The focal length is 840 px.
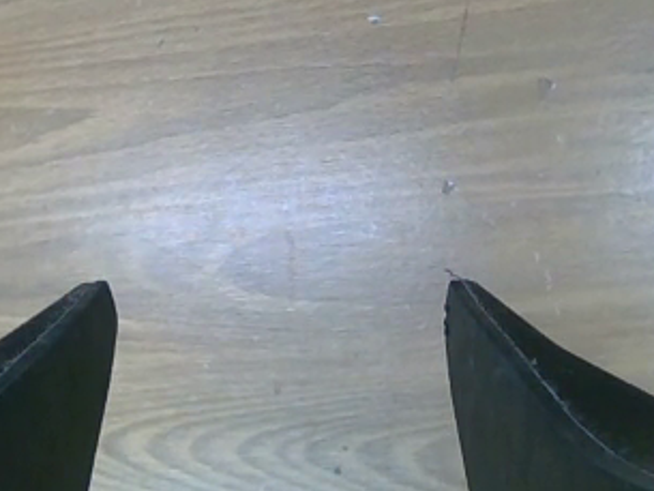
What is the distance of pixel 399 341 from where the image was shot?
0.990 feet

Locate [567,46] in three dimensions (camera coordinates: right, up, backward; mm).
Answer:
(82, 68, -284)

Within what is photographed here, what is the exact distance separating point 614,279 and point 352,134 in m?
0.10

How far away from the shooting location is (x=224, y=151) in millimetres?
327

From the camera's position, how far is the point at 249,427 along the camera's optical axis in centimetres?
32.0

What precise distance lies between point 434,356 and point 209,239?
0.10 metres

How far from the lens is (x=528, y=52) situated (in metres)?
0.29

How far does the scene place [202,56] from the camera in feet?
1.09

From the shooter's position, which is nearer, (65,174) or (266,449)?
(266,449)

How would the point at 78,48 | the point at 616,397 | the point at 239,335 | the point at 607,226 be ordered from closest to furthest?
the point at 616,397 → the point at 607,226 → the point at 239,335 → the point at 78,48

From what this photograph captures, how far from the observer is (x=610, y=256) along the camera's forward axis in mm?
278

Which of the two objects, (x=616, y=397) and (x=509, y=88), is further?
(x=509, y=88)

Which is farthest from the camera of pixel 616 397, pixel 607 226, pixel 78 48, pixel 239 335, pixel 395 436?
pixel 78 48

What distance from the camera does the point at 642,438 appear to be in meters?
0.08

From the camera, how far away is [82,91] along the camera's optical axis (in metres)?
0.35

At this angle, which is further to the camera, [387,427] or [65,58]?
[65,58]

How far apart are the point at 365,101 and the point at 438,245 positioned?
2.33 inches

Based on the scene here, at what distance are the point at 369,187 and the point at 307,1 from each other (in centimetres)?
7.6

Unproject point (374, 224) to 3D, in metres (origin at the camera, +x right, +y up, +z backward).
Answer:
(0.017, 0.008, -0.306)

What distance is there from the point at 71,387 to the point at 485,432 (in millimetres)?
59

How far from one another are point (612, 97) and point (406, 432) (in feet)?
0.44

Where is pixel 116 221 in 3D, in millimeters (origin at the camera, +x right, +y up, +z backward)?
(-86, 10, -343)

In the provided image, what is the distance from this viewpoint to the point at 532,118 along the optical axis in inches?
11.32
